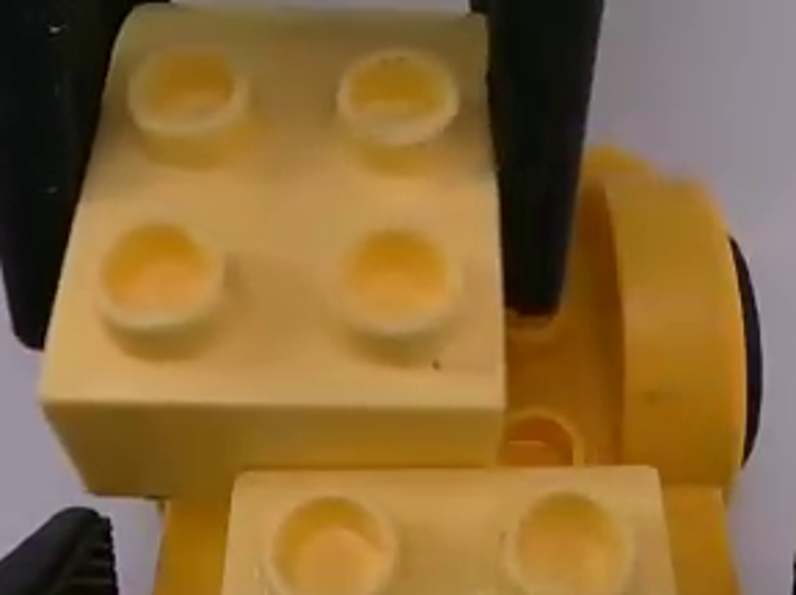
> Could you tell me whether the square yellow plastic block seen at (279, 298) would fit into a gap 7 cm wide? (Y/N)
Y
